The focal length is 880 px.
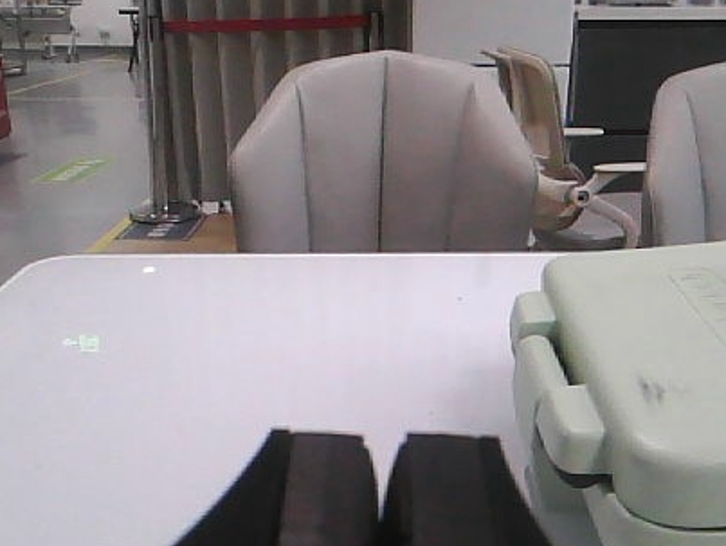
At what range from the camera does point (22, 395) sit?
2.032ft

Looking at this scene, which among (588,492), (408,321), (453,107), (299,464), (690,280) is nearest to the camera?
(299,464)

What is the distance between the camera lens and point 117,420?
1.902 feet

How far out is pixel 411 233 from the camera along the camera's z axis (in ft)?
4.902

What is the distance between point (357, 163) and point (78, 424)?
96.3 cm

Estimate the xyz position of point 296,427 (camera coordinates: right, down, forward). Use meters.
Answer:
(-0.043, 0.100, 0.569)

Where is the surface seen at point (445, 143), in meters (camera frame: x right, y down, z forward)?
(0.136, -0.212, 1.446)

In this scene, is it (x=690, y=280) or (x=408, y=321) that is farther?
(x=408, y=321)

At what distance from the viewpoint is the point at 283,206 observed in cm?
144.0

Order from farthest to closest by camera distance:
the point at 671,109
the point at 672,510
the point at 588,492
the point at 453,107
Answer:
the point at 453,107
the point at 671,109
the point at 588,492
the point at 672,510

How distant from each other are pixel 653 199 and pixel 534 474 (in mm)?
904

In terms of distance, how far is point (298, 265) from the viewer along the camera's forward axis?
896mm

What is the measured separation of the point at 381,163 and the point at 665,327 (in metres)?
1.073

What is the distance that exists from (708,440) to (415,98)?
45.89 inches

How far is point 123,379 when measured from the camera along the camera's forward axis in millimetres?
641

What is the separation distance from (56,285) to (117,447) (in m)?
0.338

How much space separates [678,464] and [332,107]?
1.179 metres

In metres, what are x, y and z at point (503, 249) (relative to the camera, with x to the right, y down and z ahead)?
(0.223, -0.037, 1.398)

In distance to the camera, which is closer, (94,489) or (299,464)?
(299,464)

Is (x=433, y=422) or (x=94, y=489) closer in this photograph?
(x=94, y=489)

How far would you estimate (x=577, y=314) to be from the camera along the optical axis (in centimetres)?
48.3

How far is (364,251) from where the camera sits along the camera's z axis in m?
1.517

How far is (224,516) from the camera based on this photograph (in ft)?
0.302
